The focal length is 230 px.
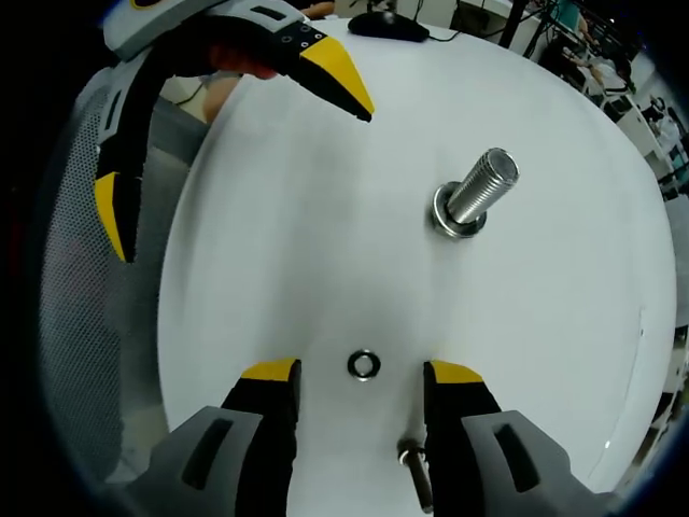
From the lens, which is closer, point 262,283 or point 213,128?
point 262,283

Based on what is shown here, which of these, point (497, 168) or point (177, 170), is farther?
point (177, 170)

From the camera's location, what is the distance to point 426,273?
0.131 m

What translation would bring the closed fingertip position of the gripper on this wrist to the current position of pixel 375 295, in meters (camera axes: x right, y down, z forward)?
(0.009, -0.043, 0.004)

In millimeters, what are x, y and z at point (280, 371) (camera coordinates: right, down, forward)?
(-32, 48, 91)

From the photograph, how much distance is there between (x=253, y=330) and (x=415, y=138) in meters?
0.175

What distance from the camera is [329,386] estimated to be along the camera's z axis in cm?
12.1

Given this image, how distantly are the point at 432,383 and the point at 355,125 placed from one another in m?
0.175

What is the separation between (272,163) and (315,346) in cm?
13.1

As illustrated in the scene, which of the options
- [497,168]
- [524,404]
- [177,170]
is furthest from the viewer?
[177,170]

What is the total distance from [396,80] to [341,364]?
243 mm

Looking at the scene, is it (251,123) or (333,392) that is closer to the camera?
(333,392)

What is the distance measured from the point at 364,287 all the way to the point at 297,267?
1.63 inches

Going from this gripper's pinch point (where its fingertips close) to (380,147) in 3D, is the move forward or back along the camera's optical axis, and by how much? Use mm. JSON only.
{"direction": "forward", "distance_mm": 23}

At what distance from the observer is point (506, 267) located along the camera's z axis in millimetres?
128

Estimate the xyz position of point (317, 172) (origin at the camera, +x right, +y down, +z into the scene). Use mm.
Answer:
(-24, -62, 147)

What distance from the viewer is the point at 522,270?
12.7 cm

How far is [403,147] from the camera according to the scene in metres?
0.148

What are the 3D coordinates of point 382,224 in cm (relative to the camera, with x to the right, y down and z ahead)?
(1.9, -2.4, 13.7)

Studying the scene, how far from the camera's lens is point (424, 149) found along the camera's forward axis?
0.481ft

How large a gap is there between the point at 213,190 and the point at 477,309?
208mm

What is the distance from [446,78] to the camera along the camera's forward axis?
0.165 metres

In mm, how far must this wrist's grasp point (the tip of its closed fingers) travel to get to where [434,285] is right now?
66

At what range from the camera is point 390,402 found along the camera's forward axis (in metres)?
0.117

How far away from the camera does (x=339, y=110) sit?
158 millimetres

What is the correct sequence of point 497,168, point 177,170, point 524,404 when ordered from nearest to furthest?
point 497,168
point 524,404
point 177,170

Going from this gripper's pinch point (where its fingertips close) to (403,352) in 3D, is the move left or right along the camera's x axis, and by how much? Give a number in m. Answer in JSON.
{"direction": "right", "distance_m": 0.025}
